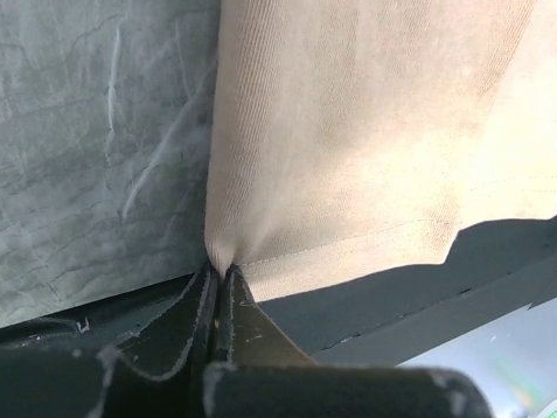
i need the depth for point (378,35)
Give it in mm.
~129 mm

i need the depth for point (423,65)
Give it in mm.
~144 mm

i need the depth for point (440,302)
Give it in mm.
~250 mm

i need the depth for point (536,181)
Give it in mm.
~219 mm

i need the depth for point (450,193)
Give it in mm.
~189 mm

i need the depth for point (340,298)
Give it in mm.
~197 mm

